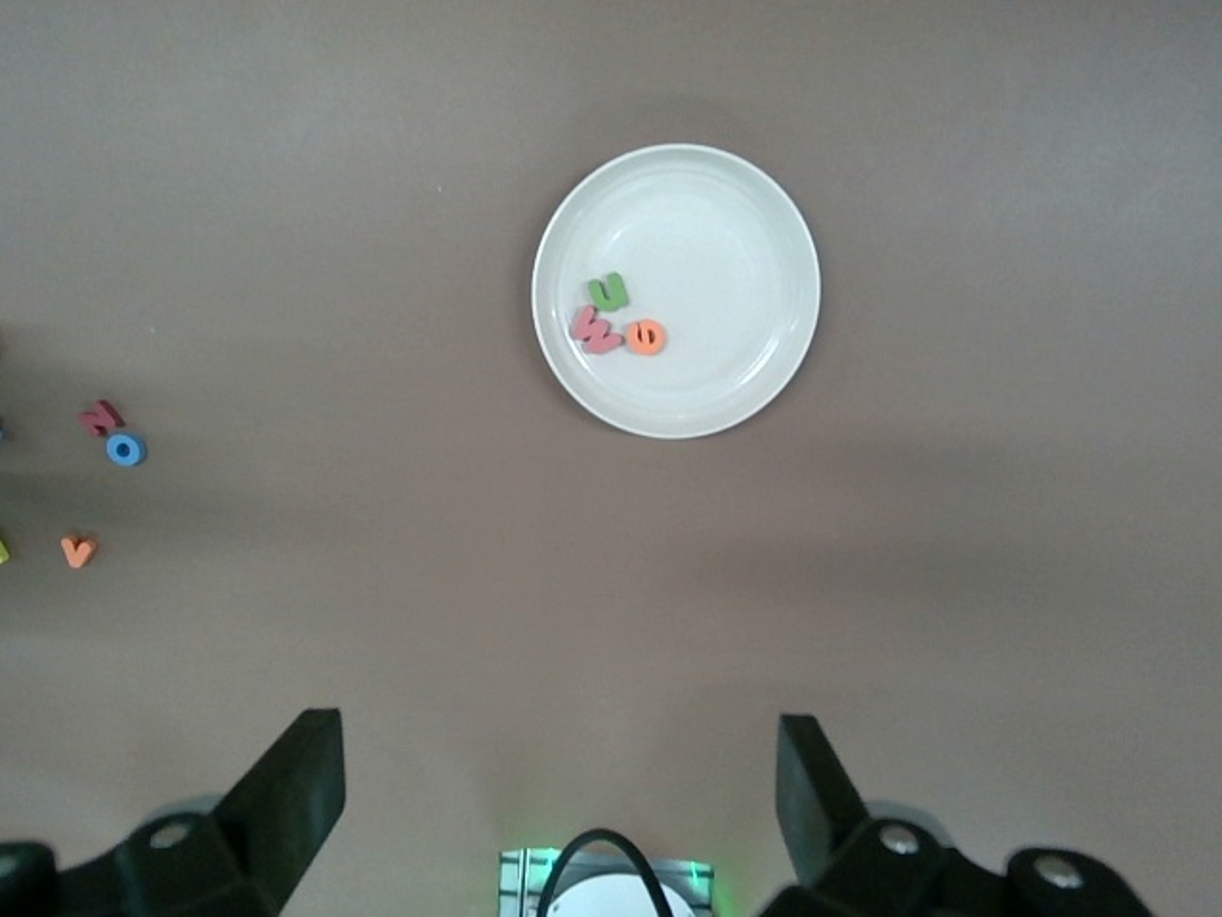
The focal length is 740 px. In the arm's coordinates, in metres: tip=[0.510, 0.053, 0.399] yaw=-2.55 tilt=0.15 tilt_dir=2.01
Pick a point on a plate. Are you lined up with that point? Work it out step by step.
Plate: pixel (711, 247)
Where the gripper would land: (607, 406)
Gap right in the picture: about 0.074 m
Gap up in the picture: about 0.110 m
Picture right, in the arm's axes = (cos(yaw), sin(yaw)) = (cos(-2.55), sin(-2.55)) = (-0.830, -0.558)
Picture up, in the arm's axes = (-sin(yaw), cos(yaw)) = (0.558, -0.830)
Move = gap right * picture right + gap up * picture up = 0.074 * (-0.830, -0.558) + 0.110 * (0.558, -0.830) = (0.000, -0.133) m
Target = tip + move = (0.510, 0.053) + (0.000, -0.133) = (0.510, -0.080) m
Distance to move = sqrt(0.000^2 + (-0.133)^2) = 0.133 m
Lined up (within 0.02 m)? 0.133 >= 0.02, so no
